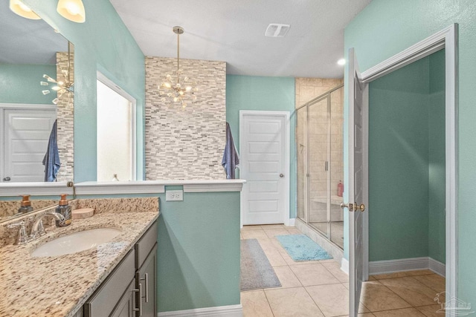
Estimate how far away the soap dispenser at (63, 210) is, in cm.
135.0
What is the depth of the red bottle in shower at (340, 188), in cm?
321.7
